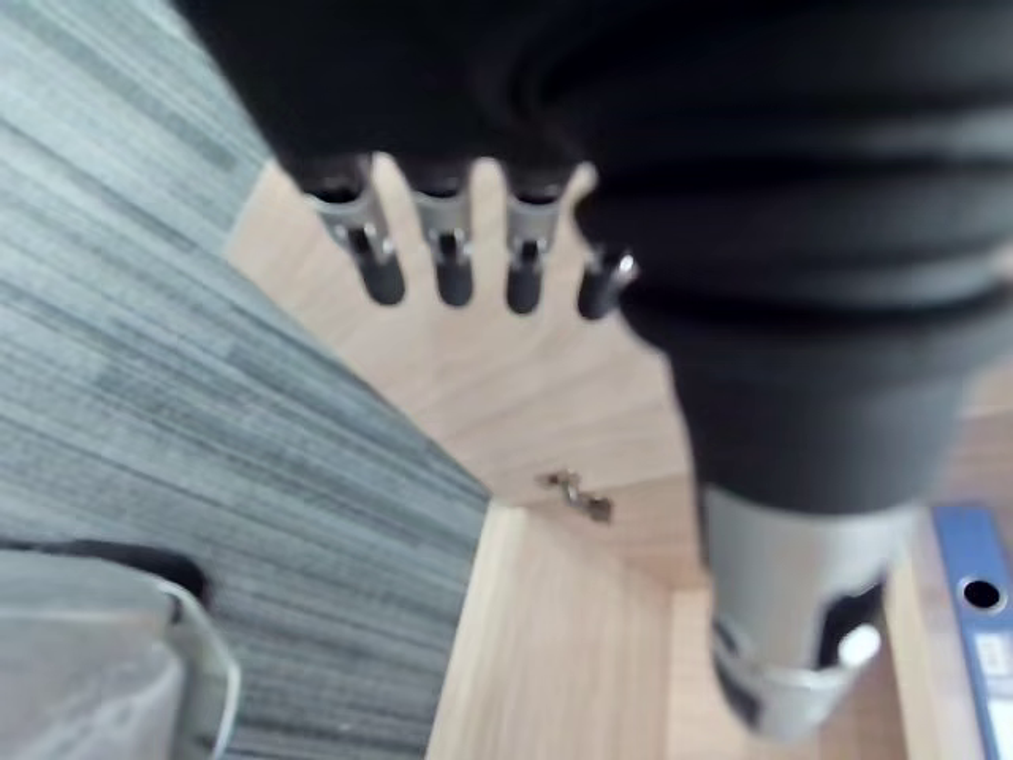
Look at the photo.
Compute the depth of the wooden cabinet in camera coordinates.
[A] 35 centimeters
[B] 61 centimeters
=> B
